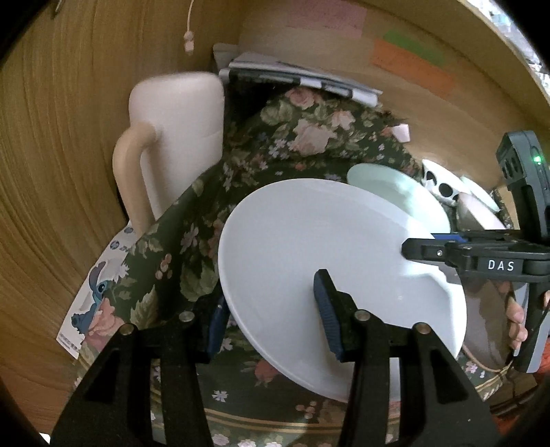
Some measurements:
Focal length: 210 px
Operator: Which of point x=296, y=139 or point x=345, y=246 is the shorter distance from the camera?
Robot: Point x=345, y=246
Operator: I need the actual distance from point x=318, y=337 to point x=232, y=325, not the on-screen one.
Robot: 0.065 meters
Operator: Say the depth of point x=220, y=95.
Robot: 0.141 meters
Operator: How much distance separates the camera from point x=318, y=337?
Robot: 0.099 meters
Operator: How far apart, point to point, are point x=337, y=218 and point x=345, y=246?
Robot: 0.028 meters
